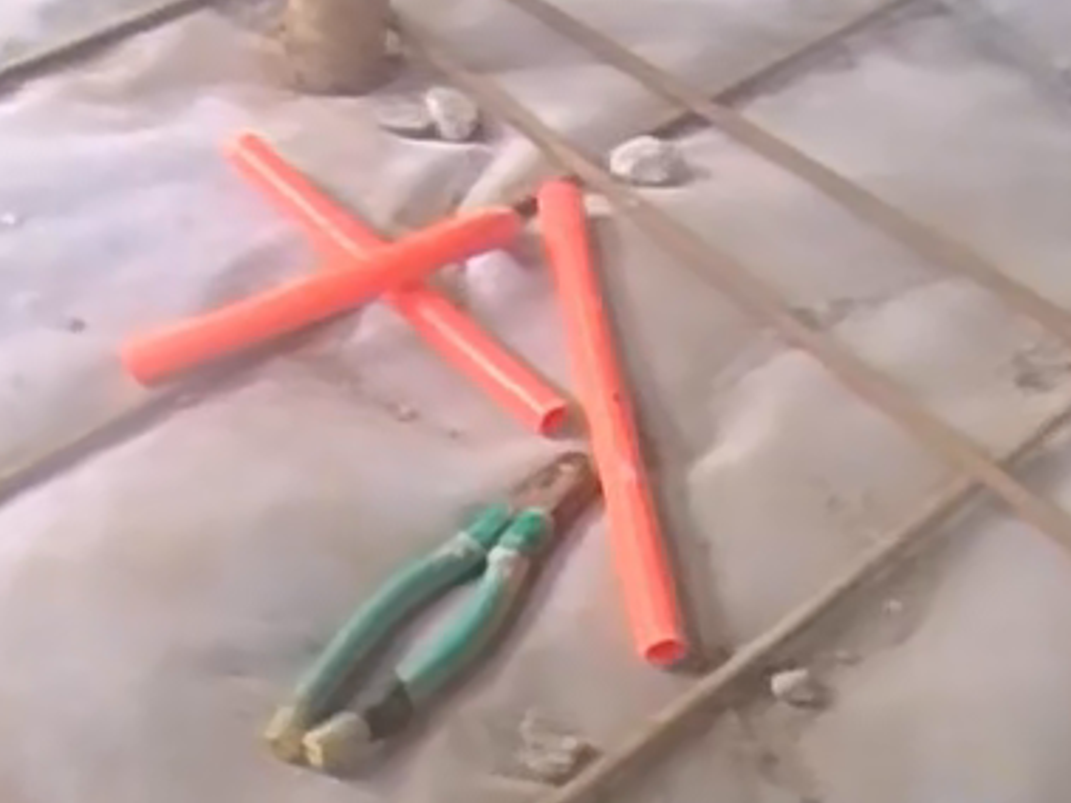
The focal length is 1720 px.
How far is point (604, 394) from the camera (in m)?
0.810
